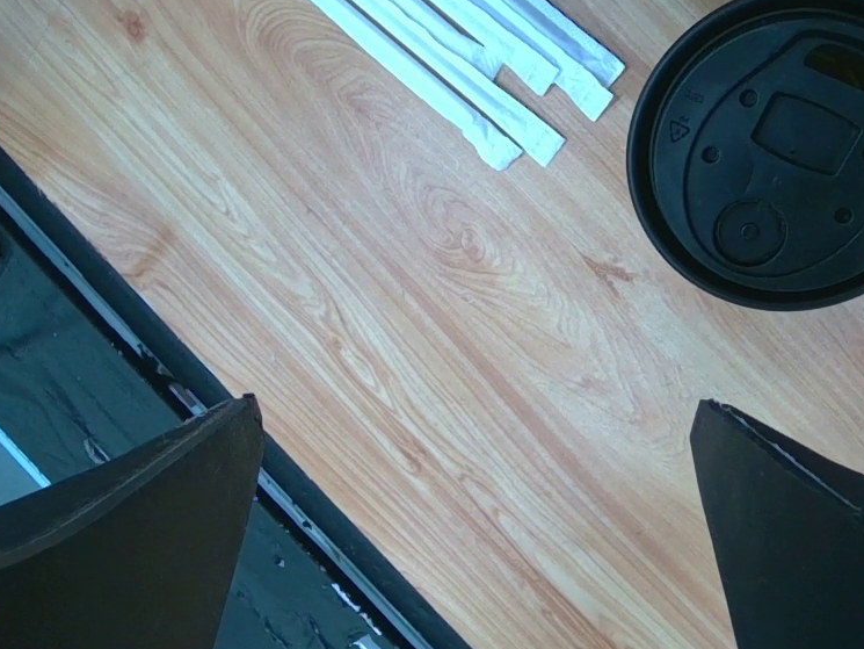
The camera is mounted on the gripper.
Q: How far must I translate sideways so my jaws align with the round black lid at (799, 139)?
A: 86 mm to the right
Q: How far ahead, along the approach direction, is the round black lid at (799, 139) from the gripper fingers?
A: ~83 mm
